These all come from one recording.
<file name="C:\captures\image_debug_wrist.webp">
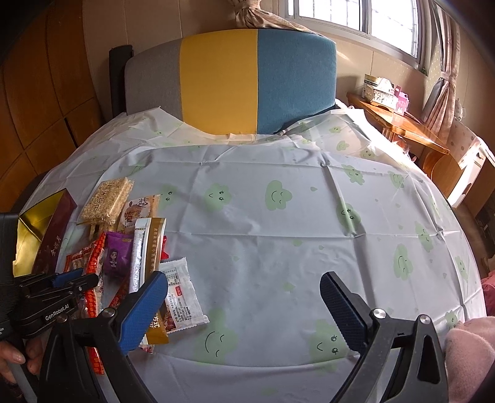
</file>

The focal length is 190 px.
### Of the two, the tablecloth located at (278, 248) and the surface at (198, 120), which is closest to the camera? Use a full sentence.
Comparing how far the tablecloth located at (278, 248) and the surface at (198, 120) are from the camera, the nearer is the tablecloth located at (278, 248).

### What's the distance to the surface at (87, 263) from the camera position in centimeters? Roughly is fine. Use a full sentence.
The camera sees the surface at (87, 263) at a depth of 18 centimeters.

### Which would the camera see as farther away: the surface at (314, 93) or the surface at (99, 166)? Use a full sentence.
In this photo, of the surface at (314, 93) and the surface at (99, 166), the more distant one is the surface at (314, 93).

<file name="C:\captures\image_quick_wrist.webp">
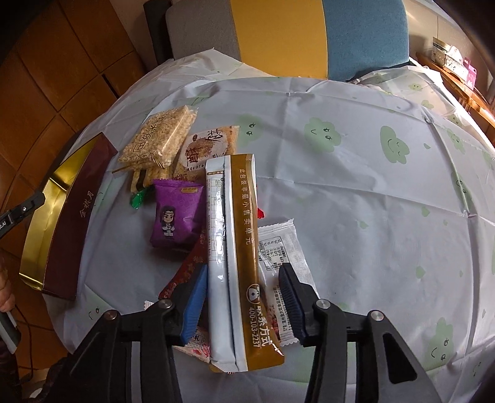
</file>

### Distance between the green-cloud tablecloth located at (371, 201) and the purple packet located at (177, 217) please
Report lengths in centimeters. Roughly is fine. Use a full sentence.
The Euclidean distance from the green-cloud tablecloth located at (371, 201) to the purple packet located at (177, 217) measures 17 centimeters.

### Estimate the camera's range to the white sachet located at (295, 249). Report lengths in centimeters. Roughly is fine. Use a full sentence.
The distance between the camera and the white sachet located at (295, 249) comes out to 14 centimeters.

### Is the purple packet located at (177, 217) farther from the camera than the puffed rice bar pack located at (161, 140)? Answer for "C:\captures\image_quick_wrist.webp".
No

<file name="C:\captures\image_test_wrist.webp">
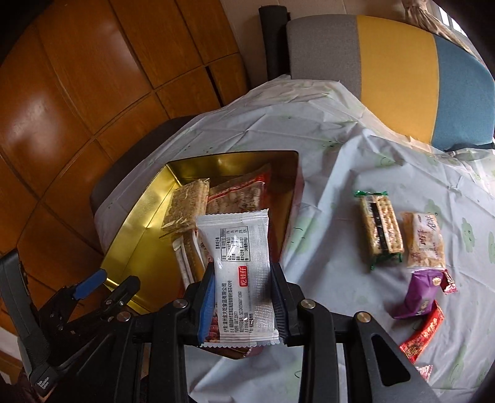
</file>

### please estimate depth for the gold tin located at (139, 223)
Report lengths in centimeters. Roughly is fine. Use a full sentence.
Along the camera's viewing axis, the gold tin located at (139, 223) is 33 centimeters out.

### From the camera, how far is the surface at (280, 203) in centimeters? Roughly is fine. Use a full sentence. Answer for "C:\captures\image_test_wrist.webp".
The distance between the lens and the surface at (280, 203) is 28 centimeters.

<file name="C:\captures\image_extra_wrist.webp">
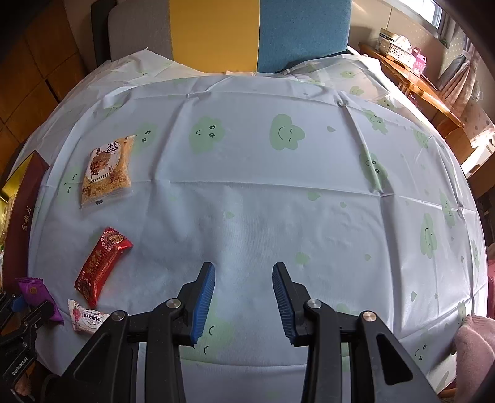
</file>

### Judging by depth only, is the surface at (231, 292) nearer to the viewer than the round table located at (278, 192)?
Yes

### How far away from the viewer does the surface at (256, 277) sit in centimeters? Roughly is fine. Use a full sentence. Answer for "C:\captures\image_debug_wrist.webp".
The distance between the camera and the surface at (256, 277) comes out to 22 centimeters.

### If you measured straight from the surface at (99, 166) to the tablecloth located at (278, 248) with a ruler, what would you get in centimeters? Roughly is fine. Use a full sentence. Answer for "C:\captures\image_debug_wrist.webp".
As the crow flies, the surface at (99, 166) to the tablecloth located at (278, 248) is 51 centimeters.

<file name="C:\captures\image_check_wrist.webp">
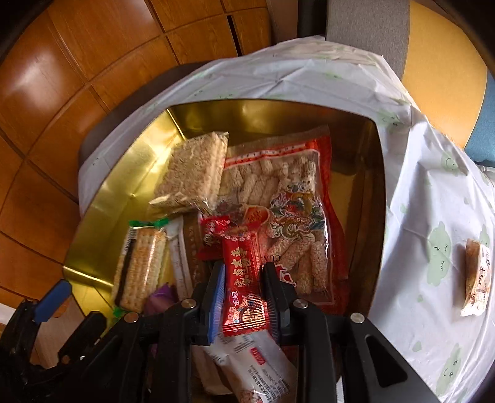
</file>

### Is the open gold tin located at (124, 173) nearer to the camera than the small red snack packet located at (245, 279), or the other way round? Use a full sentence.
Comparing the small red snack packet located at (245, 279) and the open gold tin located at (124, 173), the smaller distance from the camera belongs to the small red snack packet.

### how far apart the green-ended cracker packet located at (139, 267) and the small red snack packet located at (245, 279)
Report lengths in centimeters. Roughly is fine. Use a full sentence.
Between the green-ended cracker packet located at (139, 267) and the small red snack packet located at (245, 279), the distance is 11 centimeters.

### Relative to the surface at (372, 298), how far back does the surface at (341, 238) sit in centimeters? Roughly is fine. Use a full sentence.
With the surface at (372, 298) set to zero depth, the surface at (341, 238) sits at 4 centimeters.

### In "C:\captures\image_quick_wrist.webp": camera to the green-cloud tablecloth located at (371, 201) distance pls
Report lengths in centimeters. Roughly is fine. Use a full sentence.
The z-distance from the camera to the green-cloud tablecloth located at (371, 201) is 15 centimeters.

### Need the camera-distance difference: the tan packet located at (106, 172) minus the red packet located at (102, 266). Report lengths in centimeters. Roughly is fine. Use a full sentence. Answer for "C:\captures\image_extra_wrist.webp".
Relative to the camera, the tan packet located at (106, 172) is deeper than the red packet located at (102, 266) by 4 centimeters.

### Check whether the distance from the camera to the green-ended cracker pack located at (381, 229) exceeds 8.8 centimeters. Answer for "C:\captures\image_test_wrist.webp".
Yes

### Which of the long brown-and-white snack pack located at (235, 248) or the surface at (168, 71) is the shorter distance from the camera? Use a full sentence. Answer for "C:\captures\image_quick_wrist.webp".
Between the long brown-and-white snack pack located at (235, 248) and the surface at (168, 71), the one more in the foreground is the long brown-and-white snack pack located at (235, 248).

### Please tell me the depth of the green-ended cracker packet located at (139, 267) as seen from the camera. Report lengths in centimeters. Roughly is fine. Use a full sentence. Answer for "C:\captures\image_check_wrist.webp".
The camera depth at the green-ended cracker packet located at (139, 267) is 16 centimeters.

